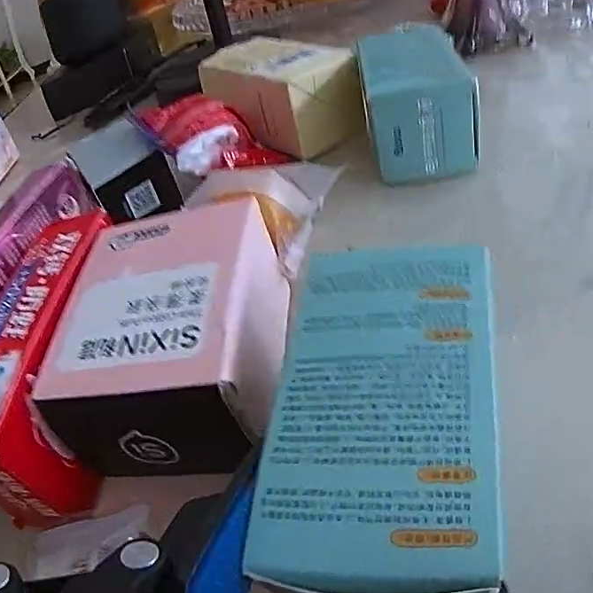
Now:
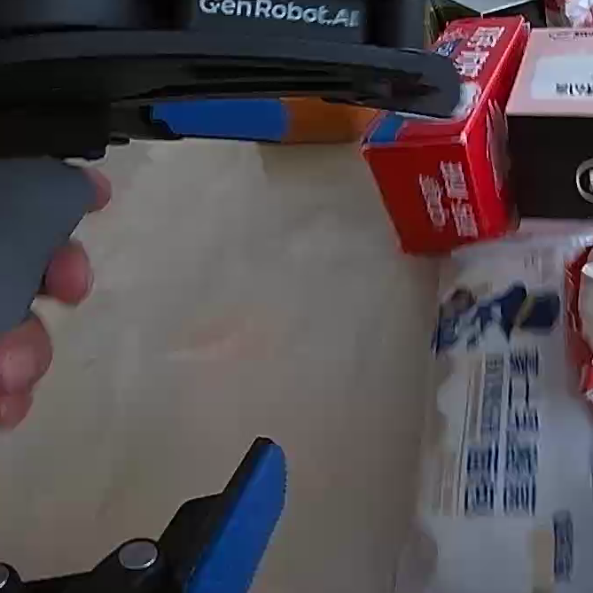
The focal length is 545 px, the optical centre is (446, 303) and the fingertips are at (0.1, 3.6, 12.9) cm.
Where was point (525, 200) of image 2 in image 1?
[102, 462]
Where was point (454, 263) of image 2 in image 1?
[36, 553]
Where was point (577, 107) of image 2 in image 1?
[90, 382]
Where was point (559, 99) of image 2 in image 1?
[79, 370]
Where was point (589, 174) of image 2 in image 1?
[131, 446]
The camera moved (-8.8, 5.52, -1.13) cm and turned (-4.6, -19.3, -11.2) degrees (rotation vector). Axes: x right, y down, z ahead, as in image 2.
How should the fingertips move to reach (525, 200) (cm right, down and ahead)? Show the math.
In image 1: (102, 462)
Lens distortion: too large to triangulate
Depth by eye ≈ 17.5 cm
Right of the camera = (x - centre x) * depth / focal length = (525 - 446) * 17.5 / 545 = 2.5 cm
Down from the camera = (y - centre y) * depth / focal length = (200 - 303) * 17.5 / 545 = -3.3 cm
From the fingertips = (right, down, depth) - fingertips = (2.5, -3.3, 17.5) - (0.1, 3.6, 12.9) = (2.4, -6.9, 4.6) cm
Would the fingertips close on that exact spot? no
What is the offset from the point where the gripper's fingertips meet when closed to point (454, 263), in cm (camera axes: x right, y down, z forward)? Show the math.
In image 1: (36, 553)
Lens distortion: too large to triangulate
Depth by eye ≈ 16.5 cm
Right of the camera = (x - centre x) * depth / focal length = (454 - 446) * 16.5 / 545 = 0.2 cm
Down from the camera = (y - centre y) * depth / focal length = (263 - 303) * 16.5 / 545 = -1.2 cm
From the fingertips = (right, down, depth) - fingertips = (0.2, -1.2, 16.5) - (0.1, 3.6, 12.9) = (0.1, -4.8, 3.6) cm
Would the fingertips close on that exact spot? no
